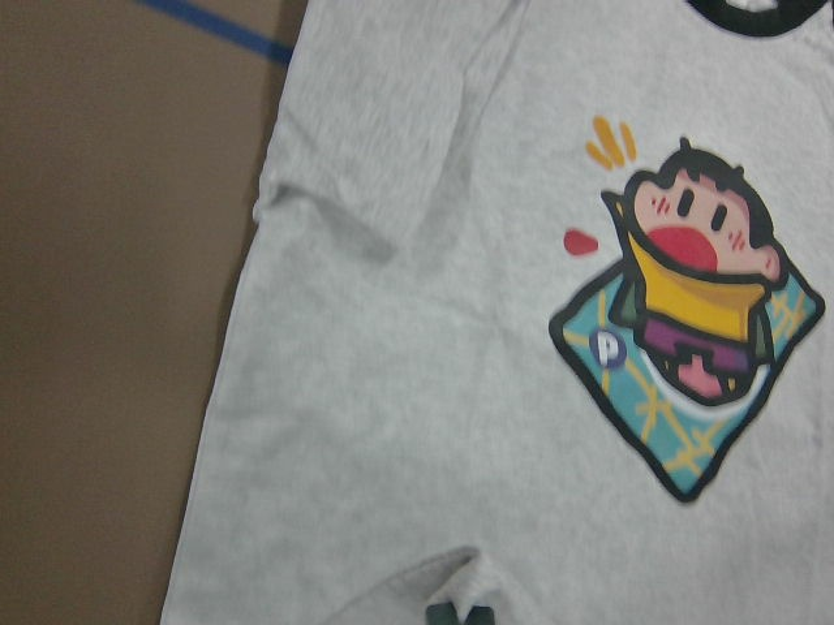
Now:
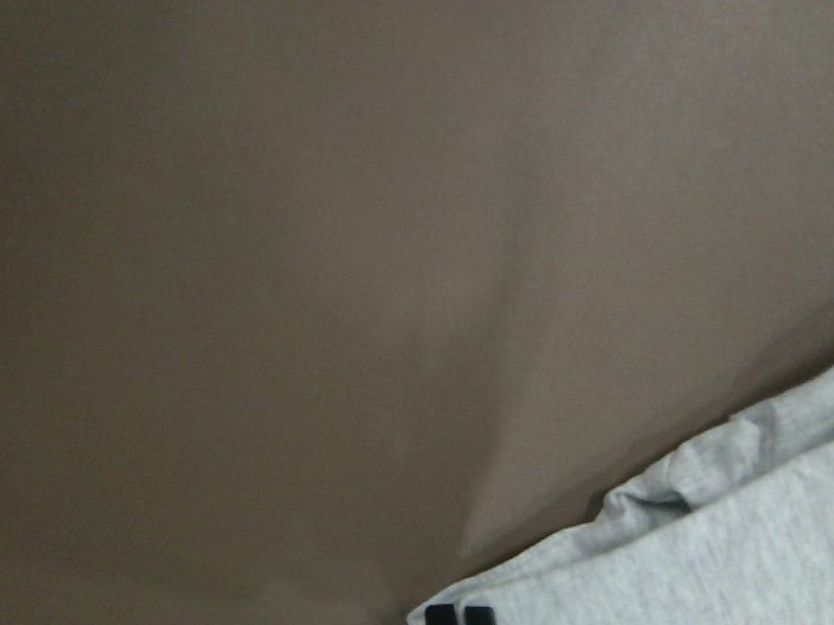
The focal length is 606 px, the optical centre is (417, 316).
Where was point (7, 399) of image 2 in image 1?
out of view
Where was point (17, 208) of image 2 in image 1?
out of view
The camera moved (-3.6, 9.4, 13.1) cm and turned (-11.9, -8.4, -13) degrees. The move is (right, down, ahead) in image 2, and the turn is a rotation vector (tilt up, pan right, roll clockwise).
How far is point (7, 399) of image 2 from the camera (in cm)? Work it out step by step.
Match in image 1: out of view, so can't triangulate
Depth by eye ~ 17.0 cm
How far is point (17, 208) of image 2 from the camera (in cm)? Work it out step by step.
Match in image 1: out of view, so can't triangulate
Depth by eye ~ 16.4 cm
